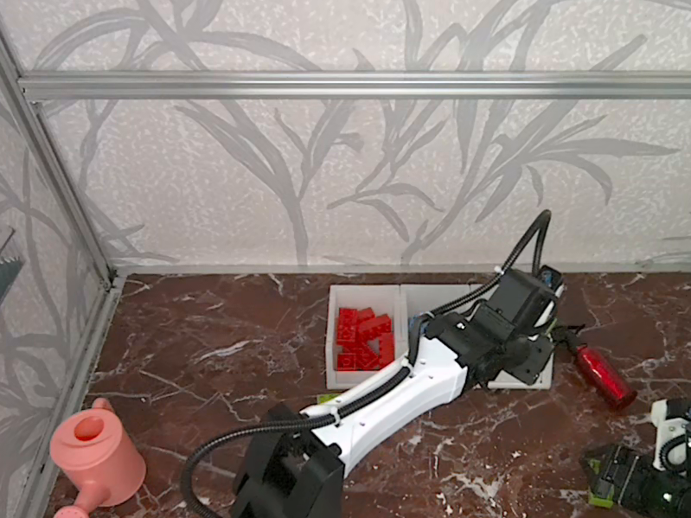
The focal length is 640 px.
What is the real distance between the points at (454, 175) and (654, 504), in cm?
64.5
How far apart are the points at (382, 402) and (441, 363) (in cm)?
8.3
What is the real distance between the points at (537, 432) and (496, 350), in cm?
37.2
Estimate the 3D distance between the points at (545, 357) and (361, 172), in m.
0.488
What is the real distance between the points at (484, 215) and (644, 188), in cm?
28.6
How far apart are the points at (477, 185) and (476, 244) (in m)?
0.133
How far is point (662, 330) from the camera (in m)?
1.141
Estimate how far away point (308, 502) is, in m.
0.553
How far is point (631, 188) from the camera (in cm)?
114.1
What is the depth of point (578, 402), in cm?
104.7
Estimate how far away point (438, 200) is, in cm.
115.8
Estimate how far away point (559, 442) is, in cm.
99.8
